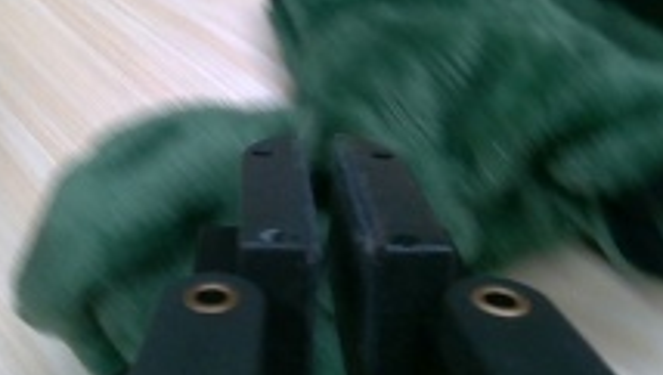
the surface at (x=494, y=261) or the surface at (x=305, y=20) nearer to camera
The surface at (x=494, y=261).

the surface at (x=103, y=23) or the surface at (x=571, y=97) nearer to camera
The surface at (x=571, y=97).

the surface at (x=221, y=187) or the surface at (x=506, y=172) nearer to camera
The surface at (x=221, y=187).

